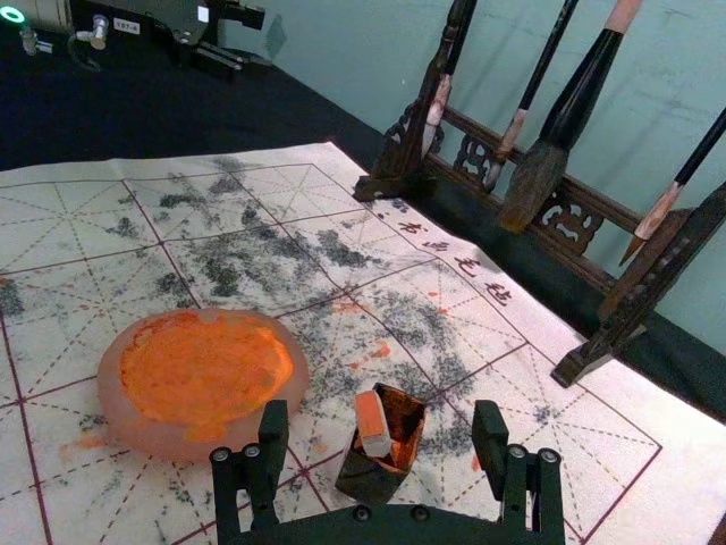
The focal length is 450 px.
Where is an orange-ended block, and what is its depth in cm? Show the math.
Location: (374, 434)
Endpoints: (364, 392), (379, 457)
Span in the image = sqrt((379 - 364)^2 + (457 - 392)^2) = 67 px
Real span ≈ 2.6 cm
Distance from the camera = focal length * real span / span in the image = 450 * 2.6 / 67 = 17.5 cm
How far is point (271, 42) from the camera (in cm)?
78.7
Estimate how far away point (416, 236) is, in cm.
41.7
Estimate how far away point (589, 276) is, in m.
0.318
